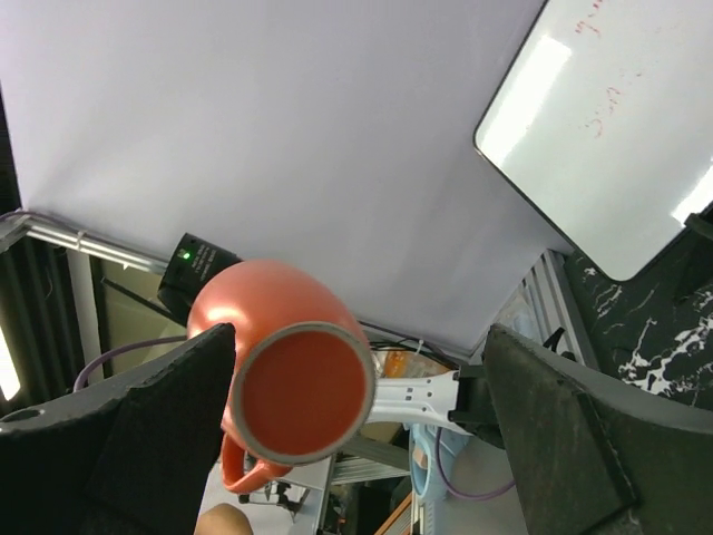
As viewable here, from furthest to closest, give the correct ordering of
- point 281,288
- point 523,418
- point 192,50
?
point 192,50, point 281,288, point 523,418

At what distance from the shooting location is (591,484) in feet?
0.26

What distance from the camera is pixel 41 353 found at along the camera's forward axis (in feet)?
9.74

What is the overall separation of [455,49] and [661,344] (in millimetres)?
422

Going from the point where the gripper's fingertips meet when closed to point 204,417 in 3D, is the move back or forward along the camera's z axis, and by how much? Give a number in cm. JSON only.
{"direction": "back", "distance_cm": 2.9}

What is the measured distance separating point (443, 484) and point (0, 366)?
9.748 feet

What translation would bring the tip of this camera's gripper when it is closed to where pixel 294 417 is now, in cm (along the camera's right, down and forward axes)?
(-2.3, 3.5, 1.4)

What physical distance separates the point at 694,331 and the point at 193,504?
0.46m

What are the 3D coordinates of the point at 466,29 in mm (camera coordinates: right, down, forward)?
(132, -304, 543)

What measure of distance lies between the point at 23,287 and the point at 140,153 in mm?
2547

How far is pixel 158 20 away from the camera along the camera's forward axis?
57.9 centimetres

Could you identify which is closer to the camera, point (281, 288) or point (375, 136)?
point (281, 288)

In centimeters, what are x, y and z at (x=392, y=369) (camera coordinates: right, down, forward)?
(6.6, 20.1, 90.6)

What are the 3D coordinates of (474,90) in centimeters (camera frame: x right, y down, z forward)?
(15.3, -24.6, 58.8)

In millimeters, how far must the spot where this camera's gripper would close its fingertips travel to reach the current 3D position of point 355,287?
693

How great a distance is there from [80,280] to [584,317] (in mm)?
3273

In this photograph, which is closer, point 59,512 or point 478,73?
point 59,512

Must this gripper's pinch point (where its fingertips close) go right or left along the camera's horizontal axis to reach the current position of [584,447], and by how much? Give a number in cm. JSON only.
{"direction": "right", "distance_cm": 4.4}

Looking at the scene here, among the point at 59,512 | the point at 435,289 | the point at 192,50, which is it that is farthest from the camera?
the point at 435,289

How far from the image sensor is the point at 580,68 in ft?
1.58

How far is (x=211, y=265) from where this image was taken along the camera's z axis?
34.7 centimetres

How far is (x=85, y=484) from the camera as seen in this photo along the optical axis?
69mm

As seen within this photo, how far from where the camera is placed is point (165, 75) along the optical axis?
0.62m

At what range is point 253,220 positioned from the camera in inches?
30.27

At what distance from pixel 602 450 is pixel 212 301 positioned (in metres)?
0.17

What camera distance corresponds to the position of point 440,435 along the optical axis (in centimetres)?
74.1

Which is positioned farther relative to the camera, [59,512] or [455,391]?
[455,391]
